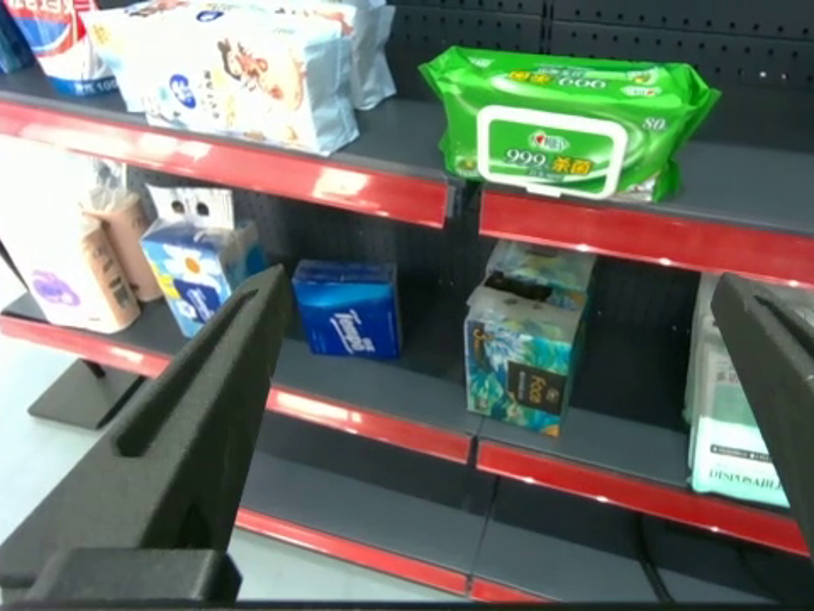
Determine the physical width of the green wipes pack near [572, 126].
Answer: I'd put it at 106 mm.
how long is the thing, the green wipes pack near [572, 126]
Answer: Around 185 mm long.
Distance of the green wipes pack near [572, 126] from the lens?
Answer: 418 mm.
